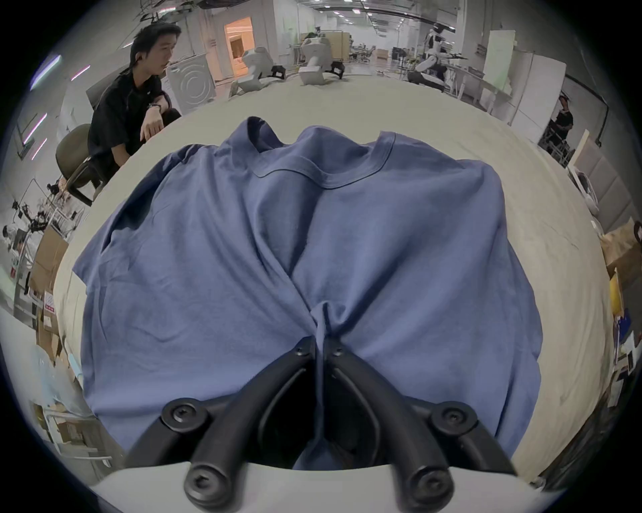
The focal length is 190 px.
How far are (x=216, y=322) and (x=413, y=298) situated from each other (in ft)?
0.467

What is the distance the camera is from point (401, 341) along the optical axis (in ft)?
0.348

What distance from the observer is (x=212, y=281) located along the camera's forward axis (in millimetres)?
135

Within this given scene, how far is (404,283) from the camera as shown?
0.396ft

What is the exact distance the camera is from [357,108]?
0.276m

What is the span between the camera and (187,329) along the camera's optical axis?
12.3 centimetres

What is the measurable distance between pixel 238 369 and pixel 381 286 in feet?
0.369

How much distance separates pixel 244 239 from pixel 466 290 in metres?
0.173

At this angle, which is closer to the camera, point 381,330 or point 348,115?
point 381,330

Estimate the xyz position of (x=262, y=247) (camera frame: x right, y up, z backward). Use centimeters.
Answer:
(-4.3, 0.8, -13.4)

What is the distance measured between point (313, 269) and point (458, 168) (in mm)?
187

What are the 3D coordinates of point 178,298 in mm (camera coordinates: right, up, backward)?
(-123, -35, -132)

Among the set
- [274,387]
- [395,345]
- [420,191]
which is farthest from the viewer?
[420,191]

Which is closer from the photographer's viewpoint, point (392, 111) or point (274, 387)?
point (274, 387)

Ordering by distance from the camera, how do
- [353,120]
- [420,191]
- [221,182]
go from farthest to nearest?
[353,120]
[221,182]
[420,191]

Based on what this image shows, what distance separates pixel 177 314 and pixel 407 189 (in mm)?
219

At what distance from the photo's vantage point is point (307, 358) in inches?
3.20

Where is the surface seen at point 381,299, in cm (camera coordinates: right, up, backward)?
(3.9, -2.8, -11.9)

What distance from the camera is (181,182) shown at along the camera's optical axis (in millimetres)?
191

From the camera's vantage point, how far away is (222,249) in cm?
14.2

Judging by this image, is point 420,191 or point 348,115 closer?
point 420,191

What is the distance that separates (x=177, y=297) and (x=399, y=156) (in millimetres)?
241

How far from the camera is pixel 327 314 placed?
11.3 cm
